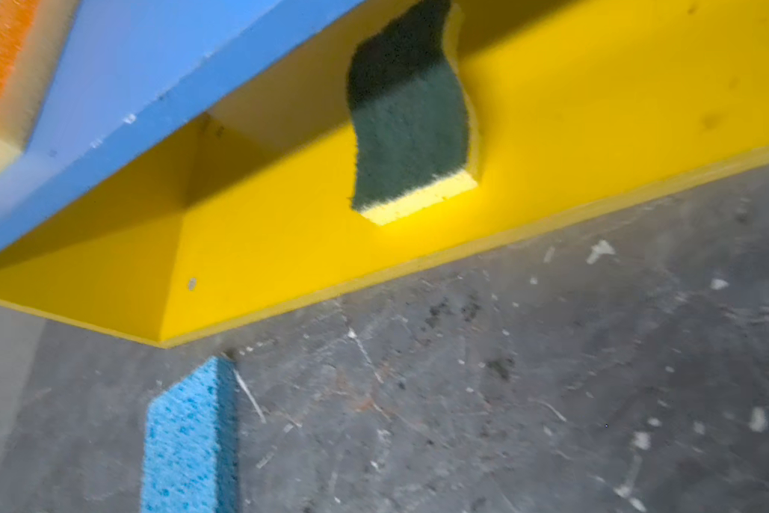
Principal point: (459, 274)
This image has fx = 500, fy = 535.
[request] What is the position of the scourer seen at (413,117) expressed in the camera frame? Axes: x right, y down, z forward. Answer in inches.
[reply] (-0.4, -3.1, 9.8)
